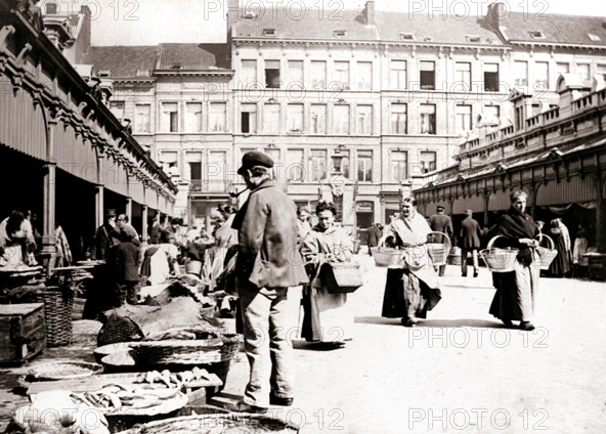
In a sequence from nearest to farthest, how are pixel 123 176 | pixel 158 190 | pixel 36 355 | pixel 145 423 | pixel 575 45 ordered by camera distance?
1. pixel 145 423
2. pixel 36 355
3. pixel 123 176
4. pixel 158 190
5. pixel 575 45

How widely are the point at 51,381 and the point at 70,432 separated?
1182mm

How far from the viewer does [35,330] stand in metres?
7.00

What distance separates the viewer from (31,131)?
29.7 feet

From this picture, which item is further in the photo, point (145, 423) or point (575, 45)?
point (575, 45)

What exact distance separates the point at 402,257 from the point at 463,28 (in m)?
44.7

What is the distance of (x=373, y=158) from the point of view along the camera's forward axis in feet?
169

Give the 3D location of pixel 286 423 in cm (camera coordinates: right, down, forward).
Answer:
(-10, 122, 361)

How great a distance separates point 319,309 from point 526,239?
340cm

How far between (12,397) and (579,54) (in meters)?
49.2

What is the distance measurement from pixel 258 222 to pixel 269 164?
0.57m

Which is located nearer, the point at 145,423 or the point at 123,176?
the point at 145,423

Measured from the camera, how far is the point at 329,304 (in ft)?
25.5

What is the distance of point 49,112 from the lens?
10062 millimetres

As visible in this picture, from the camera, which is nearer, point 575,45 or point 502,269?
point 502,269

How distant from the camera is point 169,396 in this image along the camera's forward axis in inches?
168

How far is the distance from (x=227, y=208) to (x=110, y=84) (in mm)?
5510

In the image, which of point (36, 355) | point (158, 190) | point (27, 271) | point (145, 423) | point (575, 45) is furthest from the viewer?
point (575, 45)

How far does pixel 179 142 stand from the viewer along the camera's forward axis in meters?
51.6

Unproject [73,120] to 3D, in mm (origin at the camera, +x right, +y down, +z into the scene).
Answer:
(-4381, -1844, 11625)

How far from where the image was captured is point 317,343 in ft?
26.5

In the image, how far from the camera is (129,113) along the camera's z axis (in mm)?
51400

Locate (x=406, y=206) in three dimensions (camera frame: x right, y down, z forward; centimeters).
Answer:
(159, -16, 932)
